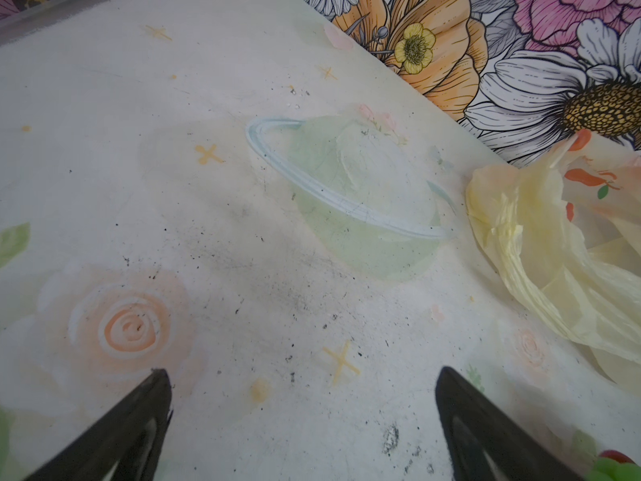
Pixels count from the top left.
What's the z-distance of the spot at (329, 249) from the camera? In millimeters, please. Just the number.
240

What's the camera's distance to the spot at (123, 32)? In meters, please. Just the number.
0.227

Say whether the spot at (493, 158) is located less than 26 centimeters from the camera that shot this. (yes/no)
no

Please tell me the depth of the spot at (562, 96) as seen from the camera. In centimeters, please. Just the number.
41.4

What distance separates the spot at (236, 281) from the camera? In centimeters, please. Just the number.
19.1

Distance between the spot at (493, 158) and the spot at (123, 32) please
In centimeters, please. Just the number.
53.9

